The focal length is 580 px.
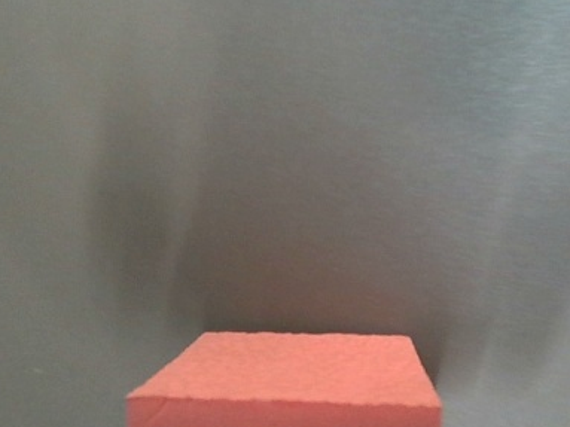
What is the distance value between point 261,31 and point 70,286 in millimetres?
98

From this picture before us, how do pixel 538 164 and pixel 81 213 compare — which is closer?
pixel 538 164

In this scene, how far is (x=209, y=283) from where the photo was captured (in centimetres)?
17.7

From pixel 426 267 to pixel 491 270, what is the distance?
1.9 centimetres

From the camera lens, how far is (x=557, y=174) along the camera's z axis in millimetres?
156

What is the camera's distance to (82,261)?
0.609 ft

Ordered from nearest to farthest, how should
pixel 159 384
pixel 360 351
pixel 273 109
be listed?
pixel 159 384
pixel 360 351
pixel 273 109

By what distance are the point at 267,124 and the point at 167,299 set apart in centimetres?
6.2

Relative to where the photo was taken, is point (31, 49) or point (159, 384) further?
point (31, 49)

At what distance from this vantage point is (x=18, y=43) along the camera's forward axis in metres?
0.189

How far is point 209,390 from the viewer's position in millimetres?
116

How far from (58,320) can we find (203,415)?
0.095 m

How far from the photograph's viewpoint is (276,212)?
0.566ft

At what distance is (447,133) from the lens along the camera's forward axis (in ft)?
0.531

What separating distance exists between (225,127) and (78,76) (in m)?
0.049

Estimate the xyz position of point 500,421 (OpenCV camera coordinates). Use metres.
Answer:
(0.063, 0.060, 0.159)

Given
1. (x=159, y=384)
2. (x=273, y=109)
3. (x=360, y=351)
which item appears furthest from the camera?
(x=273, y=109)

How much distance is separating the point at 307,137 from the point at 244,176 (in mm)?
22

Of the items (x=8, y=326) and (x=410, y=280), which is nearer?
(x=410, y=280)

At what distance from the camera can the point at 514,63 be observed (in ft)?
0.518

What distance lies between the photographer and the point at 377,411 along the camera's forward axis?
0.107 metres

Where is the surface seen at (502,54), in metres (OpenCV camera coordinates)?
(0.061, -0.045, 0.158)

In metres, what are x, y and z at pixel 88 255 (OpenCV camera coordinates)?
(-0.061, 0.013, 0.185)
